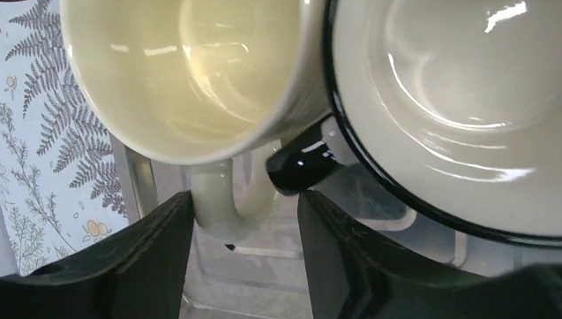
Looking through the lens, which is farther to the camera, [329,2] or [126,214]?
[126,214]

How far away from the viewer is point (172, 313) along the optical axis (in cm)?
11.1

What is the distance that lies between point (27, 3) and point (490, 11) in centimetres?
26.9

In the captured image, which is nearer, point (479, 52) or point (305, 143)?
point (305, 143)

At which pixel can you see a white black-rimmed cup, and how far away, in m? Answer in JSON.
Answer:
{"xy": [475, 68], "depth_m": 0.165}

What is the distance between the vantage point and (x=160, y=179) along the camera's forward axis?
0.237 metres

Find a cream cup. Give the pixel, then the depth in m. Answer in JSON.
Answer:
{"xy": [184, 34], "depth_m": 0.149}

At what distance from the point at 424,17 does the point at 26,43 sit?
0.829 ft

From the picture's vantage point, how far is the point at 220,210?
134 mm

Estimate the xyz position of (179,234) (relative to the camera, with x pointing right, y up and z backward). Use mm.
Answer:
(-32, -24, -118)

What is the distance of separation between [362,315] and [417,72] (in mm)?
130

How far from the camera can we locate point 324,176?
0.111 metres

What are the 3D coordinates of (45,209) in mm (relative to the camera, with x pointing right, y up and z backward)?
(-188, -40, -288)

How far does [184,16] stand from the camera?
0.484 ft

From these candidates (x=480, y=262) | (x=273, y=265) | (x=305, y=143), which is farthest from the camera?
(x=273, y=265)

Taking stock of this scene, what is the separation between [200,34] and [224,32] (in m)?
0.010

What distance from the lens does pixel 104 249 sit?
0.083 metres

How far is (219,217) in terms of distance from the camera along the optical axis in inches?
5.31

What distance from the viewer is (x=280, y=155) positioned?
11.3cm
